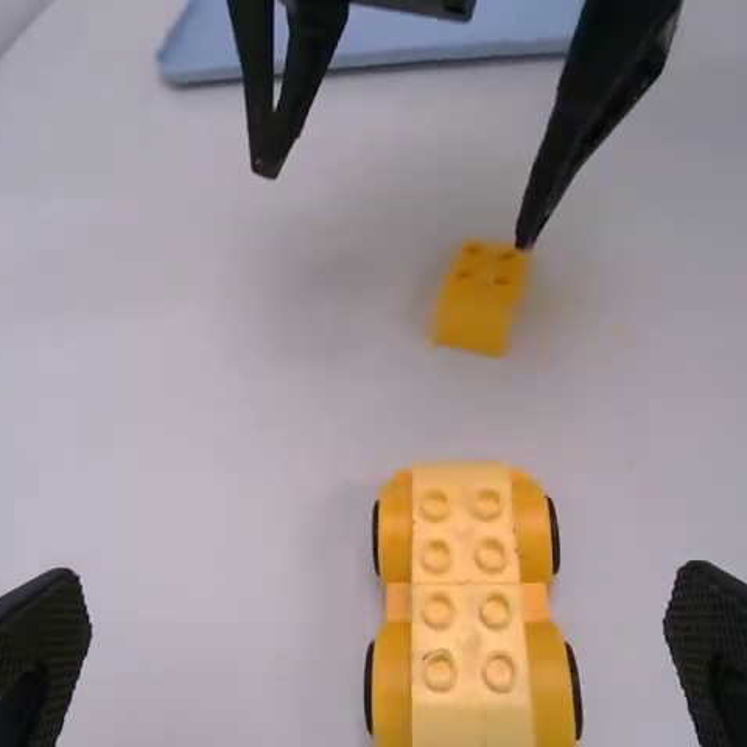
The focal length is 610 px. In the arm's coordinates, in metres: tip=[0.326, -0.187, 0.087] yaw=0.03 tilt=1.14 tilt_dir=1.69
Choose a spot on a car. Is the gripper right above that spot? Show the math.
Car: pixel (473, 617)
Going straight down, the gripper lands at: (437, 705)
Gap right in the image ~ 0.013 m
Gap up in the image ~ 0.023 m
Image right, in the arm's axes = (cos(yaw), sin(yaw)) = (cos(0.03), sin(0.03)) = (1.000, 0.030)
Image up, in the arm's axes = (-sin(yaw), cos(yaw)) = (-0.030, 1.000)
Move = gap right * image right + gap up * image up = 0.013 * (1.000, 0.030) + 0.023 * (-0.030, 1.000) = (0.012, 0.023) m
New position = tip + move = (0.326, -0.187) + (0.012, 0.023) = (0.338, -0.164) m
Distance to move = sqrt(0.012**2 + 0.023**2) = 0.026 m
Lined up (within 0.02 m)? 0.026 >= 0.02, so no
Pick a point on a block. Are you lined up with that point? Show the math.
Block: pixel (483, 299)
Going straight down, the gripper lands at: (437, 705)
Gap right in the image ~ 0.029 m
Gap up in the image ~ 0.157 m
Image right, in the arm's axes = (cos(yaw), sin(yaw)) = (cos(0.03), sin(0.03)) = (1.000, 0.030)
Image up, in the arm's axes = (-sin(yaw), cos(yaw)) = (-0.030, 1.000)
Move = gap right * image right + gap up * image up = 0.029 * (1.000, 0.030) + 0.157 * (-0.030, 1.000) = (0.024, 0.158) m
New position = tip + move = (0.326, -0.187) + (0.024, 0.158) = (0.350, -0.029) m
Distance to move = sqrt(0.024**2 + 0.158**2) = 0.160 m
Lined up (within 0.02 m)? 0.160 >= 0.02, so no
